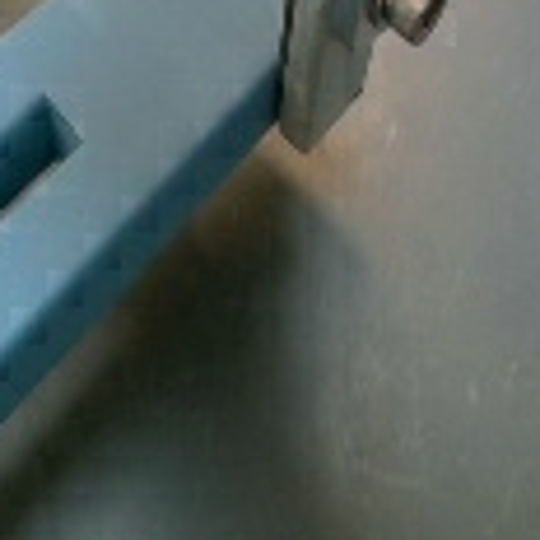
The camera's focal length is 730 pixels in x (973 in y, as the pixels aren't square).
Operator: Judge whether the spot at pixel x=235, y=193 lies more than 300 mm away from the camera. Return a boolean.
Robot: false
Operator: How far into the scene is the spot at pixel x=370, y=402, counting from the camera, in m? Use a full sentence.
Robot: The spot at pixel x=370, y=402 has a depth from the camera of 0.157 m.
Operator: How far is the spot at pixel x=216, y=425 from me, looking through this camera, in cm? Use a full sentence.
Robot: The z-distance from the camera to the spot at pixel x=216, y=425 is 15.2 cm.
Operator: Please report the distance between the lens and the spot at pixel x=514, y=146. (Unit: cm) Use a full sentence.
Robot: Relative to the camera, the spot at pixel x=514, y=146 sits at a depth of 18.8 cm.
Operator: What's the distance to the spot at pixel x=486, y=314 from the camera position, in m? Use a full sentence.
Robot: The camera sees the spot at pixel x=486, y=314 at a depth of 0.169 m.
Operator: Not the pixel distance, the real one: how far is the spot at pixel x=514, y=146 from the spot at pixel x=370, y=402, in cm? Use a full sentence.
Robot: The real-world distance between the spot at pixel x=514, y=146 and the spot at pixel x=370, y=402 is approximately 6.7 cm.
